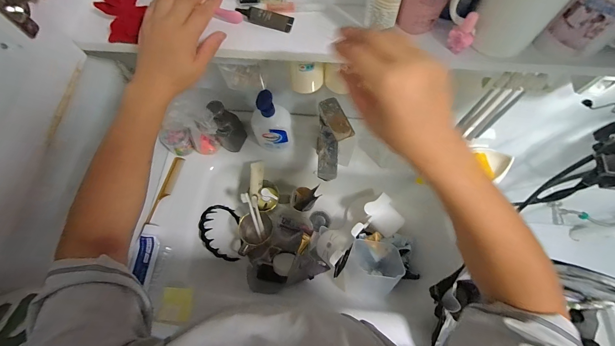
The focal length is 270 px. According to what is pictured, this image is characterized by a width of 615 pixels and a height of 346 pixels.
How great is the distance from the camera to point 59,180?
401mm

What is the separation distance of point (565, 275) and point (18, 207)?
76.7 cm

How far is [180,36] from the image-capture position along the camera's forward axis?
0.317 m

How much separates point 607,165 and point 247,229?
84.9cm

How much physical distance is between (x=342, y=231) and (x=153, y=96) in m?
0.582

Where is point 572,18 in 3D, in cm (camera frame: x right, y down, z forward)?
(29.9, -17.4, 30.8)

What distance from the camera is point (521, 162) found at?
0.976 metres

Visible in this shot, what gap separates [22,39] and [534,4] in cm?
57.4

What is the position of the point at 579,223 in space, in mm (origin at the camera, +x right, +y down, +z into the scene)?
(1393, 258, 1400)

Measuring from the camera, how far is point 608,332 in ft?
4.335

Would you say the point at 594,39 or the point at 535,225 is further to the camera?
the point at 535,225

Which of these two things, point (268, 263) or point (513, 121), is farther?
point (513, 121)

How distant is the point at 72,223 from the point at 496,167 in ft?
2.472

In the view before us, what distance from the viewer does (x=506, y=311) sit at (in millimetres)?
261

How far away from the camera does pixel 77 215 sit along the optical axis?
0.321 m

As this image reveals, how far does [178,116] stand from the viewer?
533 millimetres

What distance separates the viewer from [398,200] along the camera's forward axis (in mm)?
772

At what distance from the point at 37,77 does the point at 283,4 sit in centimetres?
32.4

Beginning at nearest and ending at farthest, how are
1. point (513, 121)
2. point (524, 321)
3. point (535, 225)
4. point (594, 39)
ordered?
1. point (524, 321)
2. point (594, 39)
3. point (513, 121)
4. point (535, 225)

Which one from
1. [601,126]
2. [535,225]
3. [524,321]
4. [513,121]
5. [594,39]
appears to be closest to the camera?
[524,321]

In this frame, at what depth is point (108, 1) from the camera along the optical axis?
1.260ft

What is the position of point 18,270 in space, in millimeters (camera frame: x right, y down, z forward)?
(-389, 132, 368)

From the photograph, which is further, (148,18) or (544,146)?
(544,146)
